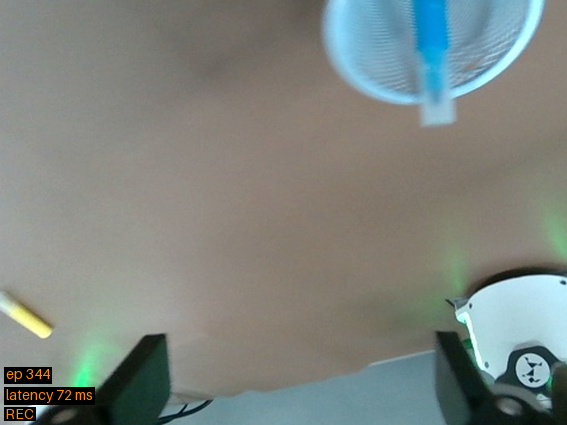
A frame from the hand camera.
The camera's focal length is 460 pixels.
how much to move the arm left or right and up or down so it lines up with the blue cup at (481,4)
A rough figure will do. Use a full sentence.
You point straight at the blue cup at (481,4) after moving 86 millimeters right and 135 millimeters up.
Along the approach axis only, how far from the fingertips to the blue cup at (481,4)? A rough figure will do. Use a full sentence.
Ignoring sideways offset, the blue cup at (481,4) is ahead of the fingertips along the tool axis by 81 millimeters.
